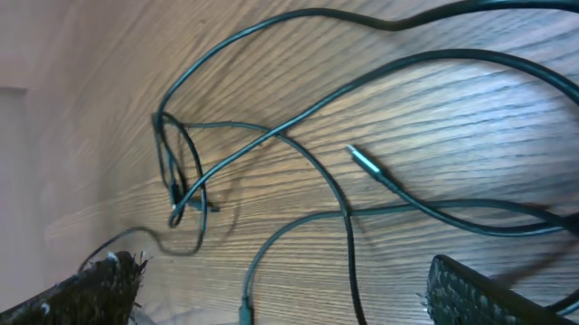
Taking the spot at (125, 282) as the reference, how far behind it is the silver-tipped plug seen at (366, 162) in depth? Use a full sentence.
Behind the spot at (125, 282), at a greater camera distance, sits the silver-tipped plug seen at (366, 162), by 10.2 centimetres.
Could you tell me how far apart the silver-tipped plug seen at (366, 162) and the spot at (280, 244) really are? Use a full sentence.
The Euclidean distance from the silver-tipped plug seen at (366, 162) to the spot at (280, 244) measures 10.6 centimetres.
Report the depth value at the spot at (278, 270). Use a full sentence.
In this image, the depth of the spot at (278, 270) is roughly 25.2 centimetres.
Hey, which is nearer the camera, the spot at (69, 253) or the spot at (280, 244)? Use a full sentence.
In the comparison between the spot at (69, 253) and the spot at (280, 244), the closer to the camera is the spot at (280, 244).
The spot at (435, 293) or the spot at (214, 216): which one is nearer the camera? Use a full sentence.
Measured from the camera, the closer of the spot at (435, 293) and the spot at (214, 216) is the spot at (435, 293).
